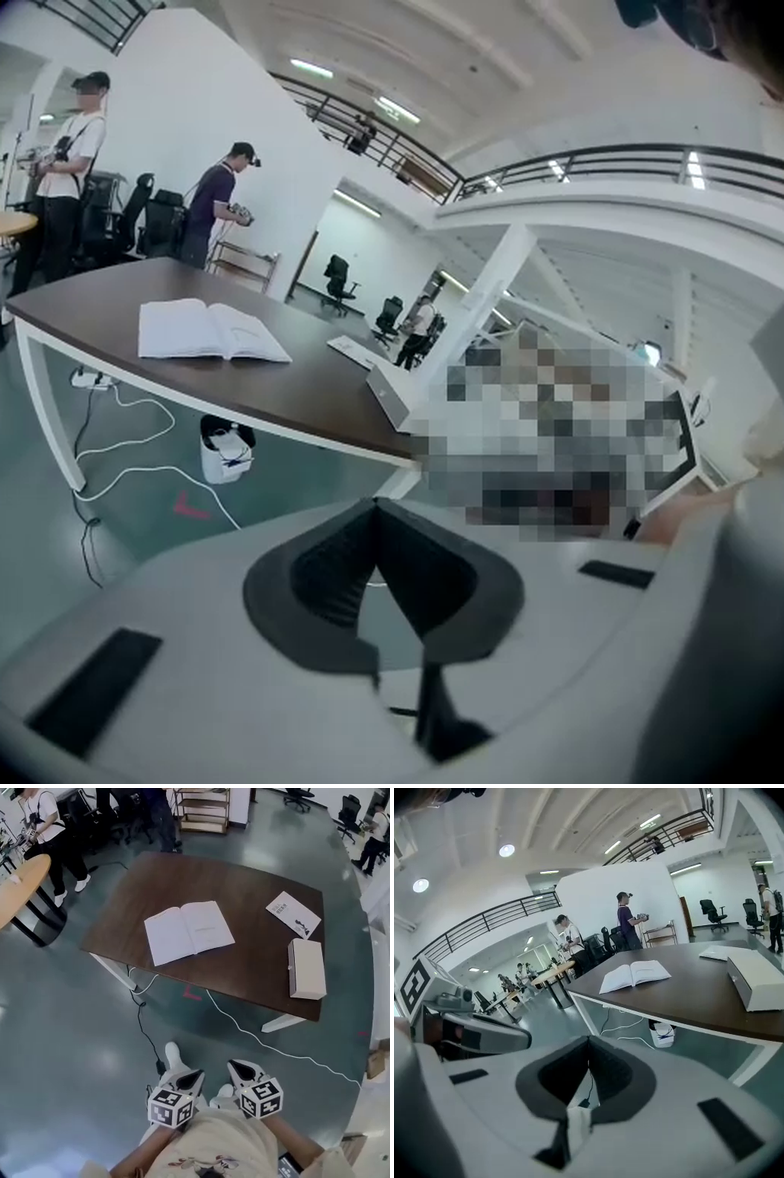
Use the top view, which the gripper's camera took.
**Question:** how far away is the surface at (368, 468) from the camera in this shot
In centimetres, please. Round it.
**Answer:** Roughly 161 centimetres

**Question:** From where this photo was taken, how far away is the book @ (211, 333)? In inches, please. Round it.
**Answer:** Roughly 18 inches

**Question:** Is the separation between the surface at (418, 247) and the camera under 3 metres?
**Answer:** No

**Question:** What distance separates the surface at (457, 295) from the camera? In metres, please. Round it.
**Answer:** Roughly 5.82 metres

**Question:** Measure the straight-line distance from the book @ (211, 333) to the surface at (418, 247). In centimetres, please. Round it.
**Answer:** Roughly 572 centimetres

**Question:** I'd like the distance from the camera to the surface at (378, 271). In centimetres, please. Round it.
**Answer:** Roughly 506 centimetres

